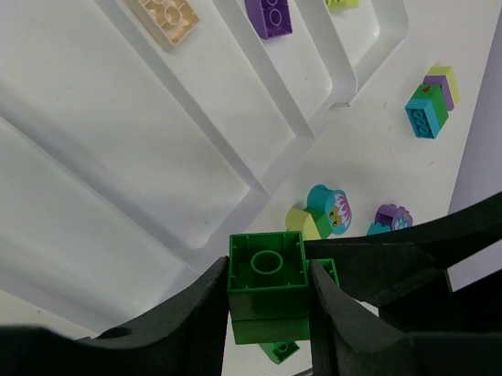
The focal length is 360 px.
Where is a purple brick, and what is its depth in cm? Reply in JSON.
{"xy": [270, 17], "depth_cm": 31.1}
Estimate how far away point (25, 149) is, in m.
0.242
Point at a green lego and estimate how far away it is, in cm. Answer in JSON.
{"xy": [278, 351], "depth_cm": 42.2}
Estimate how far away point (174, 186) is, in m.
0.320
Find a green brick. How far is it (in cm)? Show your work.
Pixel: (268, 268)
Edges: (265, 233), (270, 318)
Apparent span = √((270 − 265)² + (318 − 233)²) = 85 px
Actual span ≈ 3.6 cm
Depth = focal length × actual span / apparent span = 360 × 3.6 / 85 = 15.2 cm
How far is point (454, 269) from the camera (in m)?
0.749
